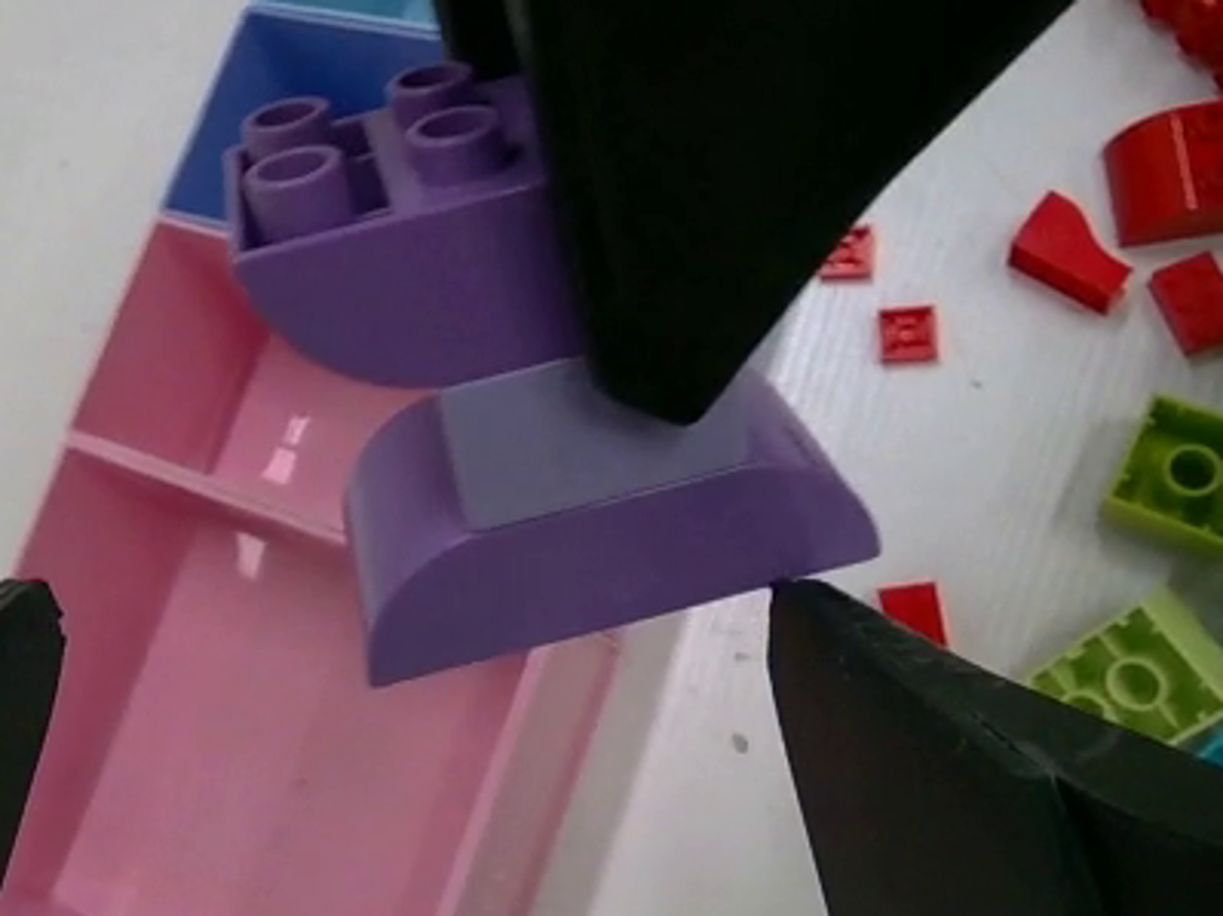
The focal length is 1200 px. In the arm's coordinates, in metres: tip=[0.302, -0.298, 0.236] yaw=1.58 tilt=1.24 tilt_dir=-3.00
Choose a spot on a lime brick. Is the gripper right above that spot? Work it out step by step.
Lime brick: at (1193, 476)
Going straight down, the gripper lands at: (403, 606)
Gap right in the image: about 0.134 m
Gap up in the image: about 0.064 m
Image right, in the arm's axes = (cos(yaw), sin(yaw)) = (cos(1.58), sin(1.58)) = (-0.009, 1.000)
Image up, in the arm's axes = (-sin(yaw), cos(yaw)) = (-1.000, -0.009)
Move = gap right * image right + gap up * image up = 0.134 * (-0.009, 1.000) + 0.064 * (-1.000, -0.009) = (-0.065, 0.133) m
Goal = tip + move = (0.302, -0.298) + (-0.065, 0.133) = (0.237, -0.165) m
Length of the move = sqrt((-0.065)^2 + 0.133^2) = 0.148 m
Lined up (within 0.02 m)? 0.148 >= 0.02, so no
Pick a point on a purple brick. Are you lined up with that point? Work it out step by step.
Purple brick: at (541, 445)
Going straight down, the gripper lands at: (403, 606)
Gap right in the image: about 0.025 m
Gap up in the image: about 0.011 m
Image right, in the arm's axes = (cos(yaw), sin(yaw)) = (cos(1.58), sin(1.58)) = (-0.009, 1.000)
Image up, in the arm's axes = (-sin(yaw), cos(yaw)) = (-1.000, -0.009)
Move = gap right * image right + gap up * image up = 0.025 * (-0.009, 1.000) + 0.011 * (-1.000, -0.009) = (-0.011, 0.025) m
Goal = tip + move = (0.302, -0.298) + (-0.011, 0.025) = (0.291, -0.273) m
Length of the move = sqrt((-0.011)^2 + 0.025^2) = 0.027 m
Lined up (within 0.02 m)? 0.027 >= 0.02, so no
